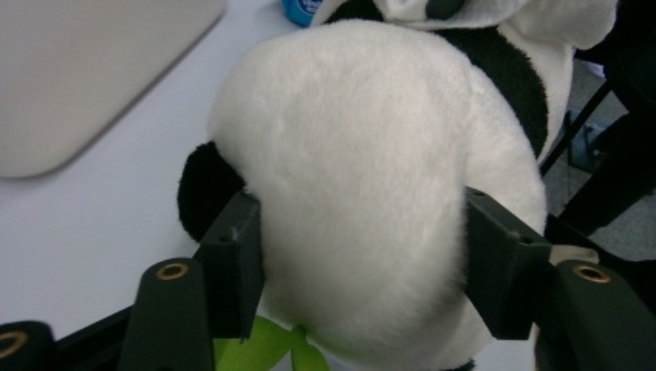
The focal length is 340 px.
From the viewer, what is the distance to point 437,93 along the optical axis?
109 mm

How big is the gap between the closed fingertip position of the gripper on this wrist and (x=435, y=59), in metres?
0.06

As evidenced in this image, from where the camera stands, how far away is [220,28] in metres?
0.31

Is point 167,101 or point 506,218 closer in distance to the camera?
point 506,218

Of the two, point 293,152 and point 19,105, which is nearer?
point 293,152

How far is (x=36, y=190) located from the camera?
0.21 metres

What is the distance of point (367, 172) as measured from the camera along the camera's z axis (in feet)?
0.33

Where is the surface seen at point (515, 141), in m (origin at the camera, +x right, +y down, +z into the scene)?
(0.055, -0.013, 0.098)

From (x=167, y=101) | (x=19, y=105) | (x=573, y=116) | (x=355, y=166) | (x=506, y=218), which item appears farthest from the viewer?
(x=573, y=116)

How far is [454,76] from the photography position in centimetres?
11.4

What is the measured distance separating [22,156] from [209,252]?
19.4 cm

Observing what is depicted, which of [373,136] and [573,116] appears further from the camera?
[573,116]

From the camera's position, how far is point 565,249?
0.38m

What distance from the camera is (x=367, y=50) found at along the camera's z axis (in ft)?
0.36

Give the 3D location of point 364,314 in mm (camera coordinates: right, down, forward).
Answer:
(10, 36, 93)

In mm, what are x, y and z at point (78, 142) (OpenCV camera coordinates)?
(-164, -28, 219)

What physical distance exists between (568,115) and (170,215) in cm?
158.5

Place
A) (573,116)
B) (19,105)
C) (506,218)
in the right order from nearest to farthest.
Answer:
(506,218), (19,105), (573,116)

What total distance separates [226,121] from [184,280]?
69mm

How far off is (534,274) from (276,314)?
0.07m

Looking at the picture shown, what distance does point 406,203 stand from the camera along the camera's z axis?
3.96 inches

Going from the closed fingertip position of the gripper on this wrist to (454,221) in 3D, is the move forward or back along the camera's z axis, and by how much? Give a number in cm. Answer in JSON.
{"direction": "back", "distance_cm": 2.7}

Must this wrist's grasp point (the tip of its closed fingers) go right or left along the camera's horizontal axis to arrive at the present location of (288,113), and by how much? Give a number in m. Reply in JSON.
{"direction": "left", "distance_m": 0.022}

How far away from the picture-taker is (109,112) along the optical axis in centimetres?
23.1

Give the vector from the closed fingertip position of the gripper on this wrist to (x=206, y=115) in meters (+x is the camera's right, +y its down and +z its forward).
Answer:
(-0.103, -0.062, 0.144)

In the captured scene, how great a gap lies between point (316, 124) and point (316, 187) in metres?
0.02

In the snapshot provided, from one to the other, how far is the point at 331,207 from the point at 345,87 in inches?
1.50
